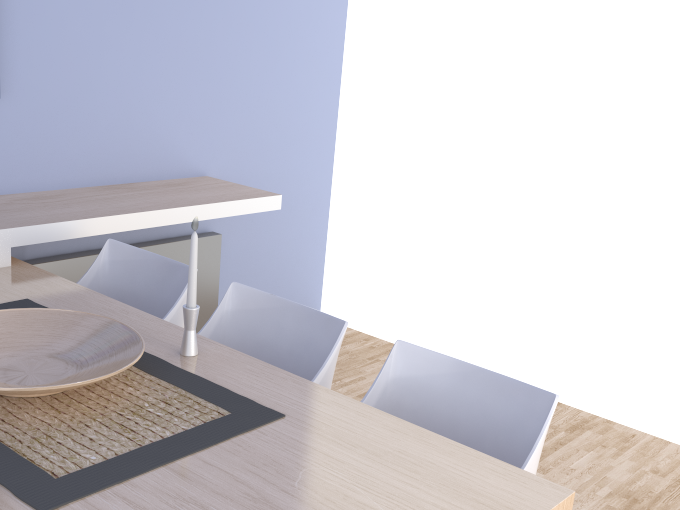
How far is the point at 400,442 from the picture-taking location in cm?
181

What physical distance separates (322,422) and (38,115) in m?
1.94

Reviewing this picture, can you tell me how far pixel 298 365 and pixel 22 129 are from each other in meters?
1.49

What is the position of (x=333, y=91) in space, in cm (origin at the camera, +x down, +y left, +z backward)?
(-82, 3, -449)

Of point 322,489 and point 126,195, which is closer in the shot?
point 322,489

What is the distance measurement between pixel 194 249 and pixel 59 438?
0.59m

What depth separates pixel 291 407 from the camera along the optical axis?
1927 mm

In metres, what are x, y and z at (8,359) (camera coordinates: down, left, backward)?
(0.24, 0.76, -1.99)

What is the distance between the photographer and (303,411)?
191 cm

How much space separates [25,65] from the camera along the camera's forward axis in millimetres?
3152

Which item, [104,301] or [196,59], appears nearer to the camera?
[104,301]

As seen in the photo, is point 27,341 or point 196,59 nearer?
point 27,341

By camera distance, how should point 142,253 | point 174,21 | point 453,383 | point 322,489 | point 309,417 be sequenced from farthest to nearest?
1. point 174,21
2. point 142,253
3. point 453,383
4. point 309,417
5. point 322,489

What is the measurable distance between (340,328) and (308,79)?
7.45 feet

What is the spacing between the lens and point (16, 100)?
10.4 feet

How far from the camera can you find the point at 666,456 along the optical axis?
3541 millimetres

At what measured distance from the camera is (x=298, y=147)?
4.38 m

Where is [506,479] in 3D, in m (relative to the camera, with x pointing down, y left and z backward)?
(0.43, -0.32, -1.70)

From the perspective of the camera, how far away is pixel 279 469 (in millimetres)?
1652

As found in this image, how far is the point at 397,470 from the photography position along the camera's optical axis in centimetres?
169

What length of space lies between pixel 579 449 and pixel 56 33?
255cm

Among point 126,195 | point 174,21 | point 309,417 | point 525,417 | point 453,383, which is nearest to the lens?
point 309,417

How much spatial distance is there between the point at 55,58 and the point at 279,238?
1.54 meters
